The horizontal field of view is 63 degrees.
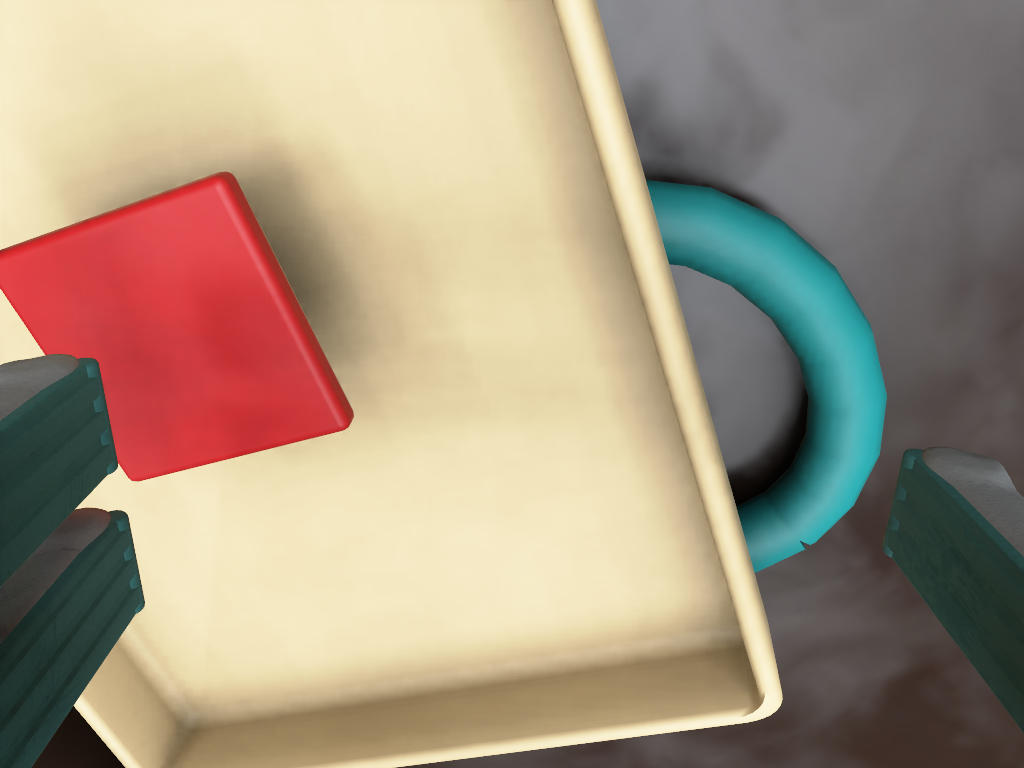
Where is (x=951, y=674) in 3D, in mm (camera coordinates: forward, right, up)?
(261, 137, -91)

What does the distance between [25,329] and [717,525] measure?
160 mm

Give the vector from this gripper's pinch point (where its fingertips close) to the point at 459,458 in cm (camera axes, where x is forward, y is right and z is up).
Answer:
(6.4, -1.2, 0.0)

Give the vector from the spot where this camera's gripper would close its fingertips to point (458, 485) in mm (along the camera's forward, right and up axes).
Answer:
(68, -12, -7)

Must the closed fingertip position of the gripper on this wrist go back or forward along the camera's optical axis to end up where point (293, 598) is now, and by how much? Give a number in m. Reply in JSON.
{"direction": "forward", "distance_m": 0.094}

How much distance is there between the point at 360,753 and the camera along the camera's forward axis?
223 millimetres

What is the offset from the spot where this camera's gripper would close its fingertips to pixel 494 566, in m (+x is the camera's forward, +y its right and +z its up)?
(0.080, -0.004, -0.029)

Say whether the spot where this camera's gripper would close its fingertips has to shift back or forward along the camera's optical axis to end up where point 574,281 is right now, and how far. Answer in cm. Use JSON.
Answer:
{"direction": "forward", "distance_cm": 3.9}

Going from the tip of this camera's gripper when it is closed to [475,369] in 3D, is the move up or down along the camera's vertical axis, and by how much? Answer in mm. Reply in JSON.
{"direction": "up", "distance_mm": 20}

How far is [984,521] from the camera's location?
109mm

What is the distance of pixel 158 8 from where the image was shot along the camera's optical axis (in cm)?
15.3

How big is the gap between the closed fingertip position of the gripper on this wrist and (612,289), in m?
0.057

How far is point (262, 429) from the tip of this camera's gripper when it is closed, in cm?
5.7

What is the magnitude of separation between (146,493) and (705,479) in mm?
140

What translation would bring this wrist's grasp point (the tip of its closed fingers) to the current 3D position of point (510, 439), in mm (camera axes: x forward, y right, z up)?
(60, 0, 4)

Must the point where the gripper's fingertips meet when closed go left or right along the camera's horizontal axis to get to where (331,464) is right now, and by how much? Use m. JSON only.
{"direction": "left", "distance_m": 0.043}

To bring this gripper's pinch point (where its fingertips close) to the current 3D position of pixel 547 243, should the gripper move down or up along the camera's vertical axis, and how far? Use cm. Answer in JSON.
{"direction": "up", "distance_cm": 4.5}

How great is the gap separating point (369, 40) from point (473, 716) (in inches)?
6.53

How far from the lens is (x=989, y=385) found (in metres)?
0.214

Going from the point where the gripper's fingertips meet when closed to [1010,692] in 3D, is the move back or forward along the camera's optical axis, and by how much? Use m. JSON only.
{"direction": "back", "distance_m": 0.031}
